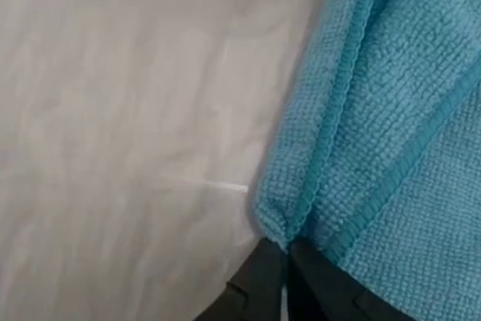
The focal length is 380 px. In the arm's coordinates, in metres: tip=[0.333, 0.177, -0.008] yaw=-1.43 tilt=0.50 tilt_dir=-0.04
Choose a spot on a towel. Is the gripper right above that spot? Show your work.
Towel: at (443, 176)
Going straight down, the gripper lands at: (284, 250)
Gap right in the picture ≈ 0.049 m
Gap up in the picture ≈ 0.023 m
Picture right, in the arm's axes = (cos(yaw), sin(yaw)) = (cos(-1.43), sin(-1.43)) = (0.140, -0.990)
Picture up, in the arm's axes = (-sin(yaw), cos(yaw)) = (0.990, 0.140)
Move = gap right * picture right + gap up * picture up = 0.049 * (0.140, -0.990) + 0.023 * (0.990, 0.140) = (0.030, -0.045) m
New position = tip + move = (0.333, 0.177) + (0.030, -0.045) = (0.363, 0.132) m
Length of the move = sqrt(0.030^2 + (-0.045)^2) = 0.054 m
Lined up (within 0.02 m)? 0.054 >= 0.02, so no
